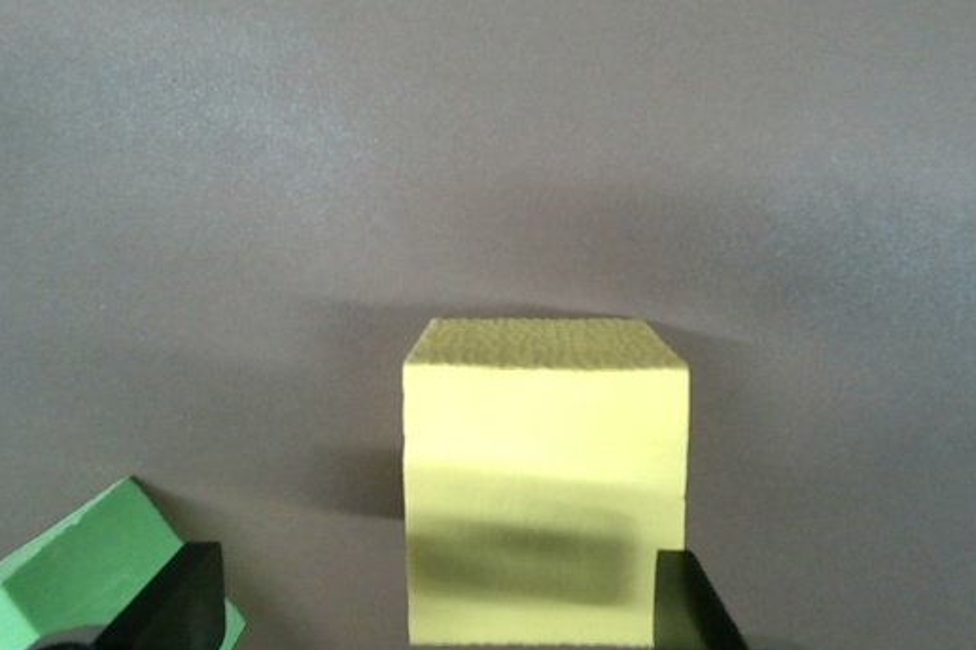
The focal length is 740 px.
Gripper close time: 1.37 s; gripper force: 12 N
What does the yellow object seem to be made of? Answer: It seems to be made of foam or a similar soft, textured material.
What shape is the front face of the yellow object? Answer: Roughly square
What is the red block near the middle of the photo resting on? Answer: That block is yellow, not red; it's on a grey surface.
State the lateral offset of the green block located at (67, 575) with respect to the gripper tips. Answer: left: 96 mm
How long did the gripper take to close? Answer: 1.37 s
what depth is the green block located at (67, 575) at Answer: roughly 184 mm
